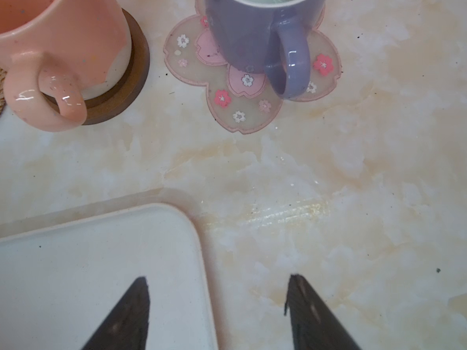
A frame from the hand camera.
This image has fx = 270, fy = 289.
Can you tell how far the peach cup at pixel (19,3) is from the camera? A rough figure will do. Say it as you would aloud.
two hundred millimetres

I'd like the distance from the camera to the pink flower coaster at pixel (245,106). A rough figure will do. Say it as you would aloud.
two hundred twenty-seven millimetres

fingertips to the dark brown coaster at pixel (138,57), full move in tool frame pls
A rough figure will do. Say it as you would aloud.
seventy millimetres left, forty-seven millimetres up, one hundred seventy-seven millimetres forward

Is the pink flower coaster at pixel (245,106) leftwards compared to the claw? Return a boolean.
false

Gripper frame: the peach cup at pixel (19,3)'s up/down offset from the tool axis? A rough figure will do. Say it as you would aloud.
eighty-six millimetres up

